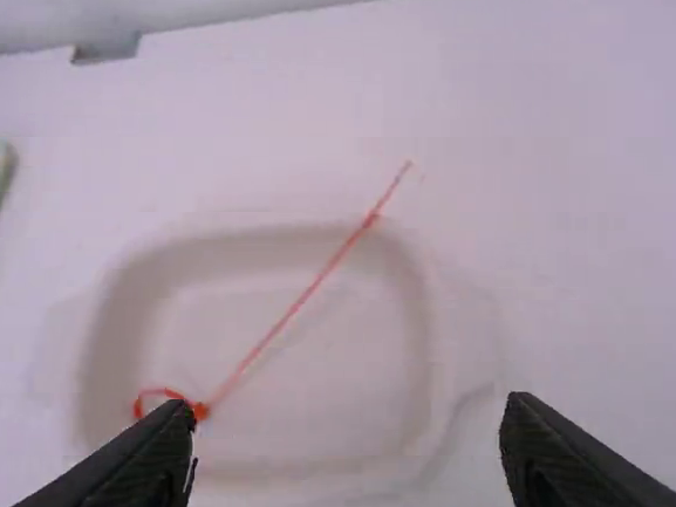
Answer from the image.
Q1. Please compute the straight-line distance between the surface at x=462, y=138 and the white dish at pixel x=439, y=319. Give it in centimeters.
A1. 15.5

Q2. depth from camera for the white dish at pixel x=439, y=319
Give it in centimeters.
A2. 22.8

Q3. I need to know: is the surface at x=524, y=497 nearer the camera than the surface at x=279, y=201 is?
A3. yes

